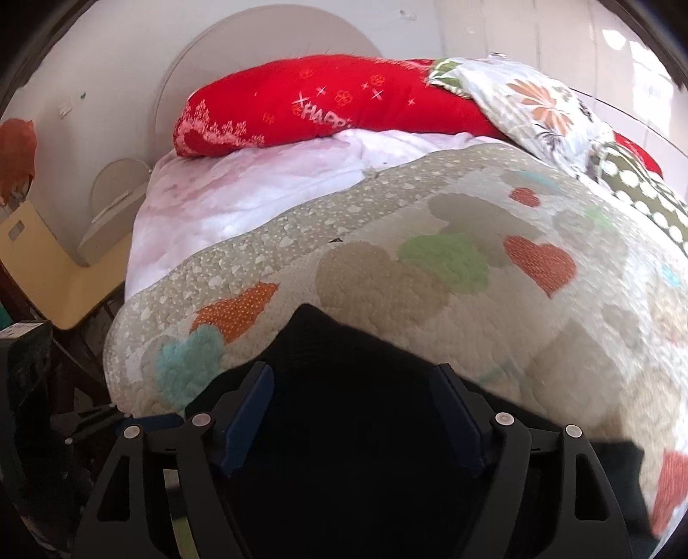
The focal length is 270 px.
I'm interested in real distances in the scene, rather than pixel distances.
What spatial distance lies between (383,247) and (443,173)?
0.20 metres

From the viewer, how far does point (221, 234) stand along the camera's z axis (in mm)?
335

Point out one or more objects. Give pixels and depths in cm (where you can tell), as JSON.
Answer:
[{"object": "red pillow", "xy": [327, 108], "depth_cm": 52.0}, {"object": "pants", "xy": [344, 430]}]

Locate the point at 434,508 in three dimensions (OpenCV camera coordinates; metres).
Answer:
(0.052, 0.130, 0.116)

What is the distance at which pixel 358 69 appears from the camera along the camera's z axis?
1.551ft

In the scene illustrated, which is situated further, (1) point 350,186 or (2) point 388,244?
(1) point 350,186

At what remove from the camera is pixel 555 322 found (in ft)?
0.59

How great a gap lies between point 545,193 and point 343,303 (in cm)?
35.2

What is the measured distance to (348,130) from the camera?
1.865 feet

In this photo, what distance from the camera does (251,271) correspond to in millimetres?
275

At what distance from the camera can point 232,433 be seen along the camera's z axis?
0.218ft

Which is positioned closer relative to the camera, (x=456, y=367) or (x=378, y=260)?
(x=456, y=367)

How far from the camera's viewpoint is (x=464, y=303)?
0.21 meters

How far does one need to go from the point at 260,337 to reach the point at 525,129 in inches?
24.20

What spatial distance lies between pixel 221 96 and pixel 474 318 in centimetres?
76.6

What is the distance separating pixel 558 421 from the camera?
5.10 inches

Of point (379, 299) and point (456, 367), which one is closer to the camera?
point (456, 367)

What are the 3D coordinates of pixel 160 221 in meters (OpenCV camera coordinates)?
(-0.338, -0.132, 0.372)
